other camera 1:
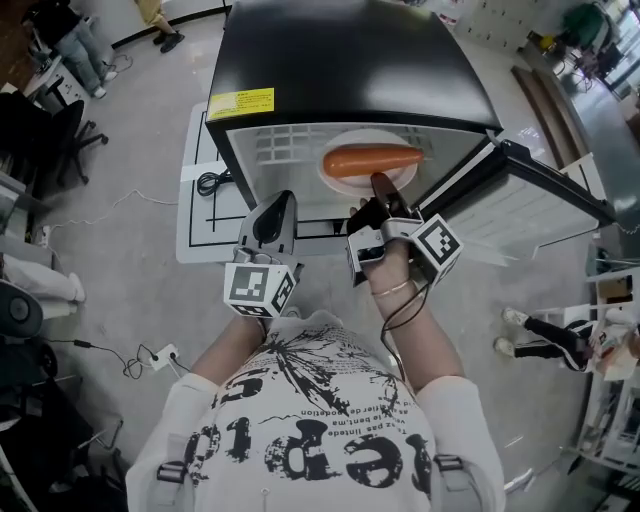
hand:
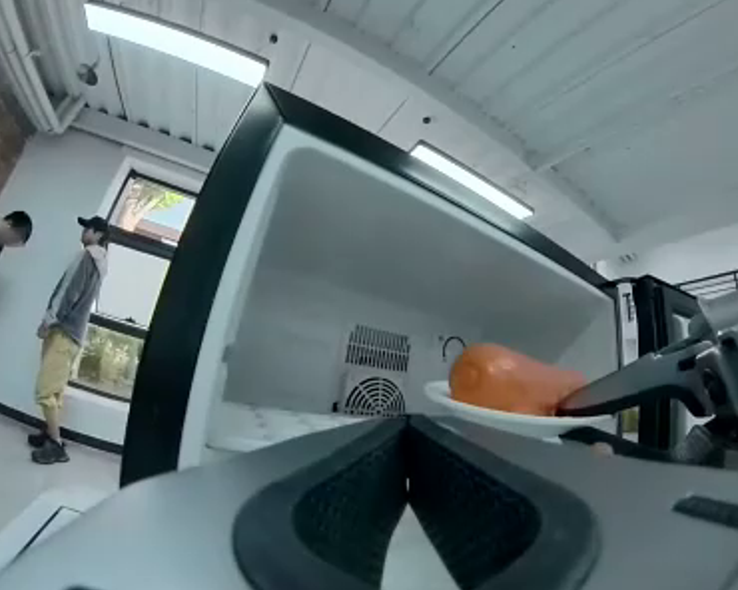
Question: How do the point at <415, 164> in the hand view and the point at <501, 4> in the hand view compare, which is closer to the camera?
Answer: point at <415, 164> in the hand view

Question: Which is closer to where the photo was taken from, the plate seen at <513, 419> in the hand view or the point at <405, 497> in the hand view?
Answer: point at <405, 497> in the hand view

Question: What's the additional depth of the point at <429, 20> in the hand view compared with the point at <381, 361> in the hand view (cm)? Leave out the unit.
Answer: 84.4

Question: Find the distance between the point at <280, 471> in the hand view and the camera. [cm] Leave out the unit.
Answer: 7.1

